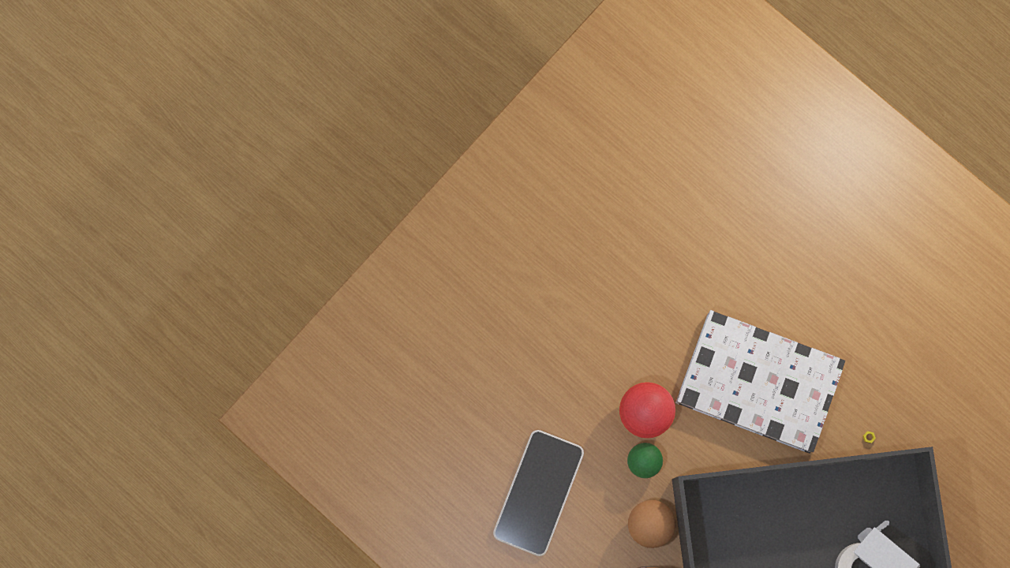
farther from lens, the point at (65,199) or the ball near (647,410): the point at (65,199)
spatial distance the block near (883,552) to the phone near (538,493): 1.3 feet
the phone near (538,493) distance from viewpoint: 6.5 feet
estimated depth of the point at (705,328): 6.6 feet
measured distance the ball near (647,410) to the point at (806,368): 0.7 feet
